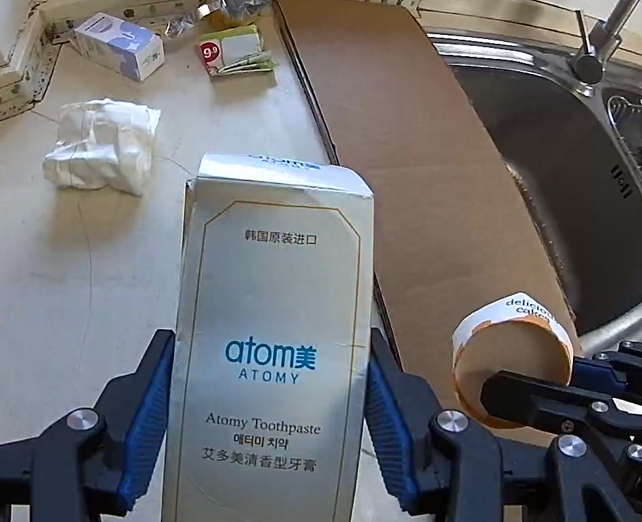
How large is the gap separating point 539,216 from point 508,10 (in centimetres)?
31.9

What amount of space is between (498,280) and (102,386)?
28.7cm

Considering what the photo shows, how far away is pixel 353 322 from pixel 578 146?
0.59 m

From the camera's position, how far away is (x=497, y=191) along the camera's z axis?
1.124ft

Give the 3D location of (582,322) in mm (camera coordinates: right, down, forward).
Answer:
(392, 96, 537)

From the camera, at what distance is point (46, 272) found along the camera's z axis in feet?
0.81

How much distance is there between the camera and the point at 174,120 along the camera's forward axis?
1.048 feet

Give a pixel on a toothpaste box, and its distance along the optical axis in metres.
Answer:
(270, 373), 0.104 metres

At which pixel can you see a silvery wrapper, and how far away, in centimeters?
(239, 0), 32.8 centimeters

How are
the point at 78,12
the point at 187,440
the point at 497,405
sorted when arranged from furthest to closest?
the point at 78,12
the point at 497,405
the point at 187,440

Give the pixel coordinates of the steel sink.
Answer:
(626, 181)

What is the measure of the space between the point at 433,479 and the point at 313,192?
77mm

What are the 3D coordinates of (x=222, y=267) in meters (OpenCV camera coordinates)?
(-0.025, 0.002, 0.108)

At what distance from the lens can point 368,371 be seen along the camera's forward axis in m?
0.11

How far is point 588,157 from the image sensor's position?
1.689 ft

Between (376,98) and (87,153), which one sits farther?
(376,98)

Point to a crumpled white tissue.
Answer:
(103, 144)

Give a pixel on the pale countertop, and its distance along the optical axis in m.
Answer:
(3,264), 0.242 m

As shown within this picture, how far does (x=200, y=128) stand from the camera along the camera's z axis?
321mm

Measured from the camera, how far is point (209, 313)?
0.347 feet

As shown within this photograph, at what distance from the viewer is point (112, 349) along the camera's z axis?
0.783 ft

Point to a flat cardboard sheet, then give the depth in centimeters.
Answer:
[407, 154], 33.7 centimeters

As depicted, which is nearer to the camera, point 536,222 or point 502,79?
point 502,79
